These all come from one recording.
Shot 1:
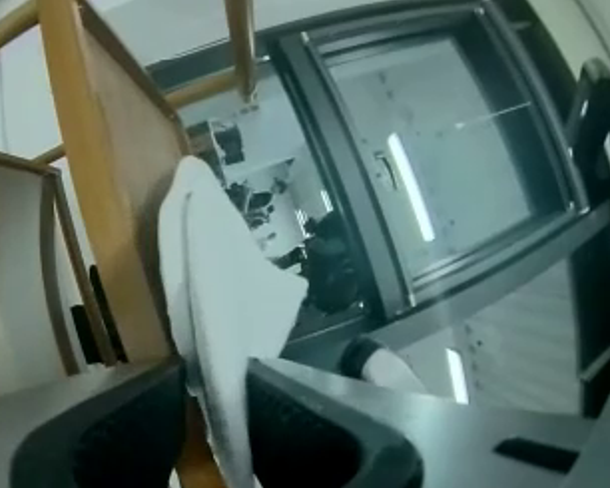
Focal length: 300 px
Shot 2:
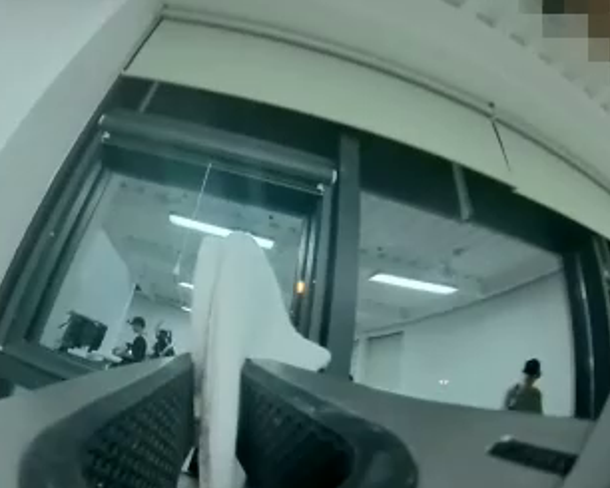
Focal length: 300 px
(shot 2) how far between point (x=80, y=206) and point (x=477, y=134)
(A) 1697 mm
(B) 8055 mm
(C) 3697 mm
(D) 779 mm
A
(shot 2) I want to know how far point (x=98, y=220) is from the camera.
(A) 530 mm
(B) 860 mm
B
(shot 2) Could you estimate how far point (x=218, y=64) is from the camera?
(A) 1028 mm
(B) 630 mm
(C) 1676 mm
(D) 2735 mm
A
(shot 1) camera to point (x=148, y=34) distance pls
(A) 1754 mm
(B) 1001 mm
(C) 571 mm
C
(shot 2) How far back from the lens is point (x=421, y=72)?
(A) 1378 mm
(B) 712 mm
A
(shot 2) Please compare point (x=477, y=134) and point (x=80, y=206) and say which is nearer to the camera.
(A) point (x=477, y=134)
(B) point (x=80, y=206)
B
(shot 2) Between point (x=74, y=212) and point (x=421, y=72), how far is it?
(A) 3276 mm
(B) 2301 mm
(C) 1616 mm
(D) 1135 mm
C
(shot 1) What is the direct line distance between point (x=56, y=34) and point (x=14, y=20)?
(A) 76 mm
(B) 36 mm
A
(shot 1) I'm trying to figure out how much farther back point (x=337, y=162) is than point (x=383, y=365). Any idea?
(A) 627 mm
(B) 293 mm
A
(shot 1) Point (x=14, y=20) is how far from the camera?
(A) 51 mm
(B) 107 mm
B
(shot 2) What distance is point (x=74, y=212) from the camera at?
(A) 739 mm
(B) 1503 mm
A
